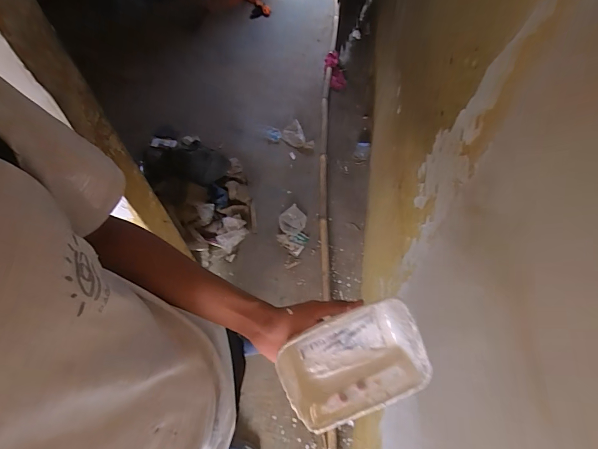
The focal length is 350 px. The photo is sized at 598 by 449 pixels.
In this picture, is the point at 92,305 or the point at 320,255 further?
the point at 320,255

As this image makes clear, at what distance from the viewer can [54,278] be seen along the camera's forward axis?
0.230 meters

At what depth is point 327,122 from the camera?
1871mm

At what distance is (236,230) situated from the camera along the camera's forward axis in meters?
1.605

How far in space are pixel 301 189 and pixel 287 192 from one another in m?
0.077

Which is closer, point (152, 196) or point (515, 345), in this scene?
point (515, 345)

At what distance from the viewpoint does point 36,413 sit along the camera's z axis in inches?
8.61

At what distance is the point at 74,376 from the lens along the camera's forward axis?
246 millimetres

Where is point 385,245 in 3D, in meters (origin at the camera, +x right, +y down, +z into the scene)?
(0.311, 0.073, 1.258)

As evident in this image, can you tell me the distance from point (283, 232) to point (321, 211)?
0.734 ft

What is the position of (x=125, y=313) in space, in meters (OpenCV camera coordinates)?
(-0.161, 0.082, 0.321)

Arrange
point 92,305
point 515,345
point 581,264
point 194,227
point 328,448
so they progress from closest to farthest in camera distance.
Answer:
point 92,305 < point 581,264 < point 515,345 < point 328,448 < point 194,227

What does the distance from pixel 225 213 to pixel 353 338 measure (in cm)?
126.0

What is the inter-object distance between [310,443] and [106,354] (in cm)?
124.1

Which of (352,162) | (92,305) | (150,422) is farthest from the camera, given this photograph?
(352,162)

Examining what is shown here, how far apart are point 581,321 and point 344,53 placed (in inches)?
86.59

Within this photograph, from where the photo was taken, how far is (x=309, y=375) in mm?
460

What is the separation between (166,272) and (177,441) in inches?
7.64

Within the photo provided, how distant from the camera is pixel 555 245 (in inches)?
16.48

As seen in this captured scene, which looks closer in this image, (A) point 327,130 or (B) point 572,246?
(B) point 572,246

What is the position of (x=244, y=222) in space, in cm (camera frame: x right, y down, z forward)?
(-25.5, -1.1, 163.6)

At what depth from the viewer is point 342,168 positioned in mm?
1813

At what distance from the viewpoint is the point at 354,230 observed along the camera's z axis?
1.690 meters
